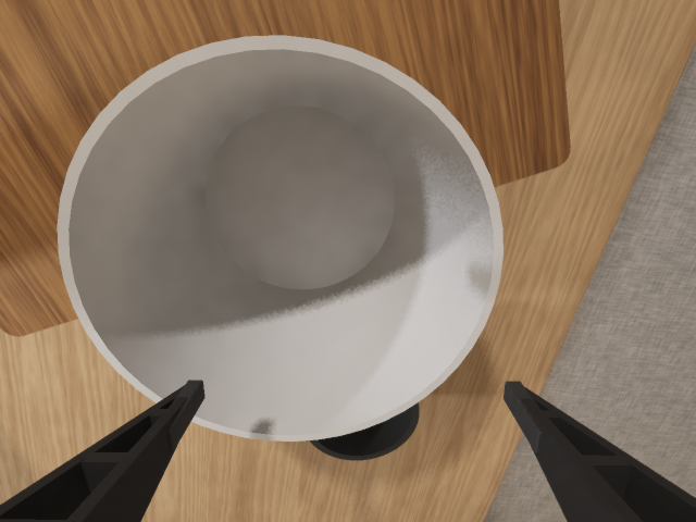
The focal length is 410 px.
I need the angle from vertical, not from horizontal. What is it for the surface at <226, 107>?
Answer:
About 18°.
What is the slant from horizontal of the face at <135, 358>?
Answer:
About 89°.
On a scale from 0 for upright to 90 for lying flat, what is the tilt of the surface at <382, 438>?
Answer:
About 4°.
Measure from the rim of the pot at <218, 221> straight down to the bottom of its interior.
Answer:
About 4.2in.
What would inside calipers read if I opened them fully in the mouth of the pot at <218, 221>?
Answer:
About 6.3in.
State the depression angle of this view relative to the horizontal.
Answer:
About 66°.
